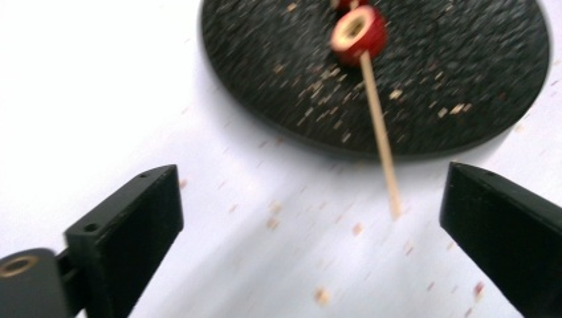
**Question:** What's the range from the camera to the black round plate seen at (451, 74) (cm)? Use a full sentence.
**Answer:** The scene depth at the black round plate seen at (451, 74) is 17.0 centimetres.

